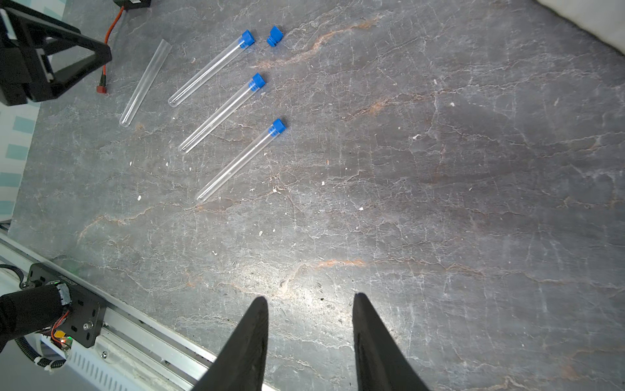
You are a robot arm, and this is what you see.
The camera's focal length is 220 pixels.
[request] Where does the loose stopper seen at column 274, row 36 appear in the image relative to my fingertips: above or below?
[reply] Above.
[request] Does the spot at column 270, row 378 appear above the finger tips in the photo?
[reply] No.
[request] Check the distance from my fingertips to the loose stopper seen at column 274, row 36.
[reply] 32 cm.
